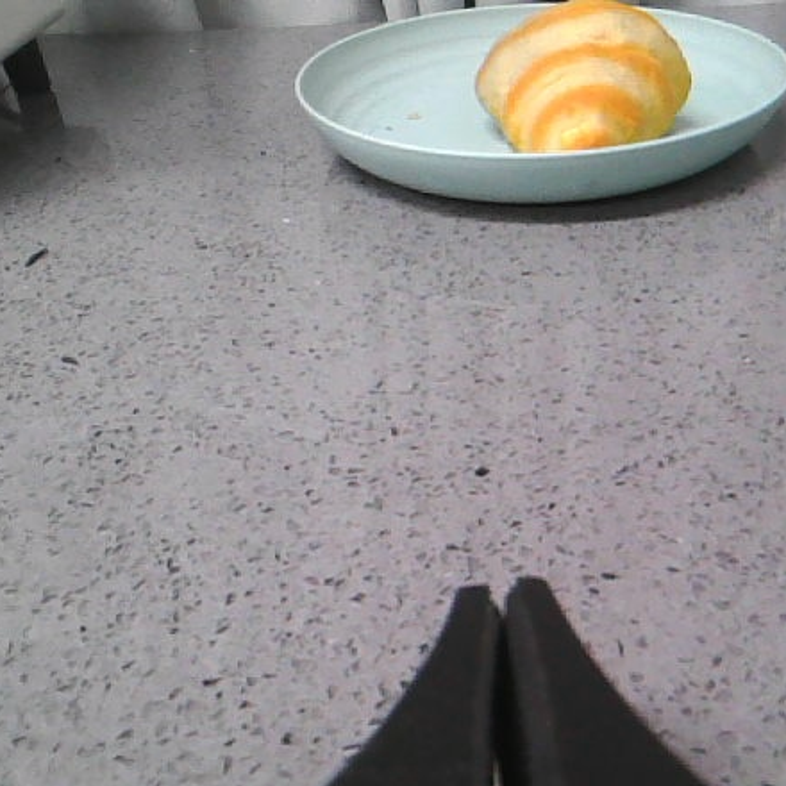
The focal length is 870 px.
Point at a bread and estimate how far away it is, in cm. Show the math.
Pixel: (588, 75)
Edges: (476, 87), (685, 61)
Size in pixels = √((685 - 476)² + (87 - 61)²) = 211 px
Actual size ≈ 8.3 cm
Distance = focal length × actual size / size in pixels = 870 × 8.3 / 211 = 34.2 cm
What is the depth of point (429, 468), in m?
0.206
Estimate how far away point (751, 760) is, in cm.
14.6
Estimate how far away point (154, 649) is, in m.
0.168
